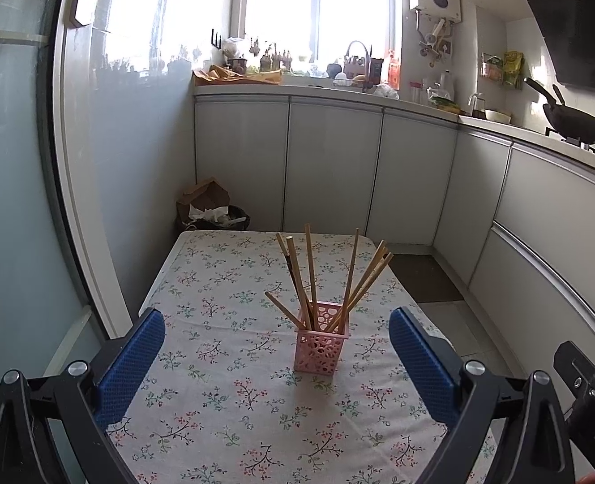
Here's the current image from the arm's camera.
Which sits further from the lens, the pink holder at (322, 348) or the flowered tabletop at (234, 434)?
the pink holder
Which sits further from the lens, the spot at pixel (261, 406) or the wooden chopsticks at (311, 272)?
the wooden chopsticks at (311, 272)
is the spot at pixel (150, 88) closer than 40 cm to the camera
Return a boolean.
false
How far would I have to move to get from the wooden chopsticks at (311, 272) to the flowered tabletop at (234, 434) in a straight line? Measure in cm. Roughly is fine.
27 cm
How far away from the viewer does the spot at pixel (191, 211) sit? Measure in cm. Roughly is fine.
94 cm
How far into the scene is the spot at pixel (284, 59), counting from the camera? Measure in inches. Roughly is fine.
55 in
